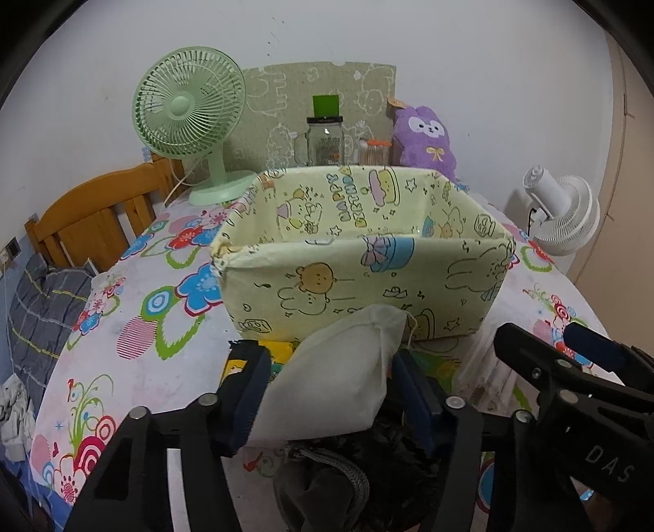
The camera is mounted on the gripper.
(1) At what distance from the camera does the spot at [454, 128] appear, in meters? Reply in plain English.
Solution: The distance from the camera to the spot at [454, 128] is 0.525 m.
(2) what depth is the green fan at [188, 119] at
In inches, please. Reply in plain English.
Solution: Measured from the camera, the green fan at [188, 119] is 11.6 in away.
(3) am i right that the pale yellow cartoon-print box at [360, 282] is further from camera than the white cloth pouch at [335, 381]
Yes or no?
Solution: Yes
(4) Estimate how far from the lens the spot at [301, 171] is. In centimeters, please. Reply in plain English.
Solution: Relative to the camera, the spot at [301, 171] sits at a depth of 24.0 cm.
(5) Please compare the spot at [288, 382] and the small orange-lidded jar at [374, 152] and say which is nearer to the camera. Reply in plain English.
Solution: Looking at the spot at [288, 382] and the small orange-lidded jar at [374, 152], what sits nearer the lens is the spot at [288, 382].
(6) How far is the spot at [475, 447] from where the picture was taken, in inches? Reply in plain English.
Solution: The camera is separated from the spot at [475, 447] by 1.9 in.
